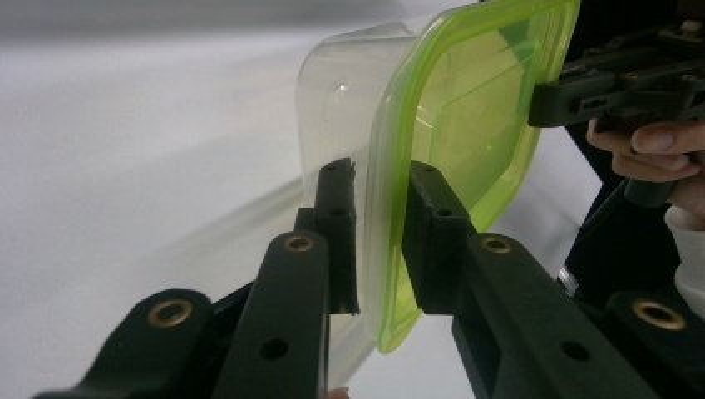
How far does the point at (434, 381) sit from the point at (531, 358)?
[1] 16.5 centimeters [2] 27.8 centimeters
1
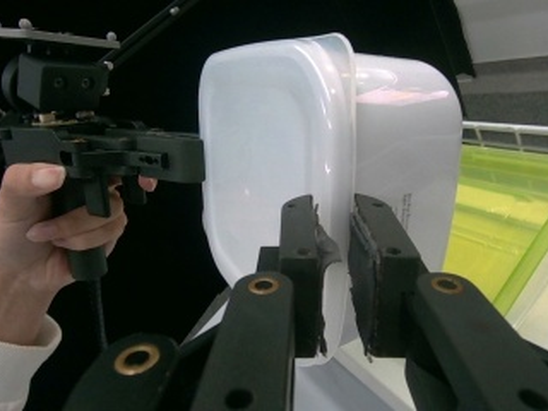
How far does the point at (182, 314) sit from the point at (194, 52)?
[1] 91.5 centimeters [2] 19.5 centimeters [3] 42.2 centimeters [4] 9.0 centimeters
1
